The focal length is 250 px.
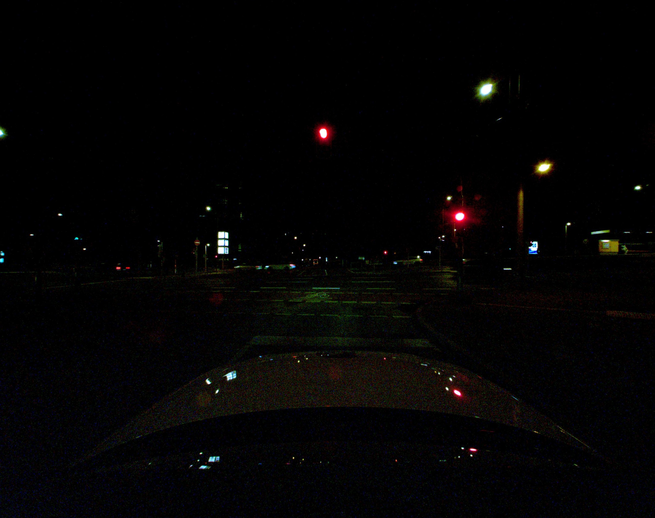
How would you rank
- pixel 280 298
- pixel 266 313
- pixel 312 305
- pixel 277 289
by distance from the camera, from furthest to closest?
pixel 277 289 → pixel 280 298 → pixel 312 305 → pixel 266 313

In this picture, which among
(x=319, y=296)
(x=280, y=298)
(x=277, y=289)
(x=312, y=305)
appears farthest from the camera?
(x=277, y=289)

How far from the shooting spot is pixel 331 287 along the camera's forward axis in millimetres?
13828

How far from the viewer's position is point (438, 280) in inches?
667

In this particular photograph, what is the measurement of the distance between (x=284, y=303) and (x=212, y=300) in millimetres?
2976

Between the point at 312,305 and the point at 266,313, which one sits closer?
the point at 266,313

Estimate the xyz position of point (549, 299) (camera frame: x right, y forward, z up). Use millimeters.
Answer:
(7330, 8259, -1381)

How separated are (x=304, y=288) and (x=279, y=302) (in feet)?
14.2

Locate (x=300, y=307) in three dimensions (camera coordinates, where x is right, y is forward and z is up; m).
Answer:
(-1.04, 7.91, -1.60)

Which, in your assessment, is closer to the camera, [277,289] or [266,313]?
[266,313]

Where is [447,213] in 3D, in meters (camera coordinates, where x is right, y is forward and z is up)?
(22.89, 48.72, 8.71)

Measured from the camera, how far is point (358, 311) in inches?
289

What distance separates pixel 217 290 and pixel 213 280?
30.3ft

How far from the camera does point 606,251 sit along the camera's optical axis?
31.8 metres

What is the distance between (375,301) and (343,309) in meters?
1.91

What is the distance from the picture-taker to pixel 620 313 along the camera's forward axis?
19.3 ft

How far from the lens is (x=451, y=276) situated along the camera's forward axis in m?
19.0

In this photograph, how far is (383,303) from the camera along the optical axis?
28.9 ft

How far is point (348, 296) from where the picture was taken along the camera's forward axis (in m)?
10.3

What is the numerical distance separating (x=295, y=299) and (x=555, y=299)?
351 inches

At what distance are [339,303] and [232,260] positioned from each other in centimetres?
5146

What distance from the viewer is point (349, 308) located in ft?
26.0
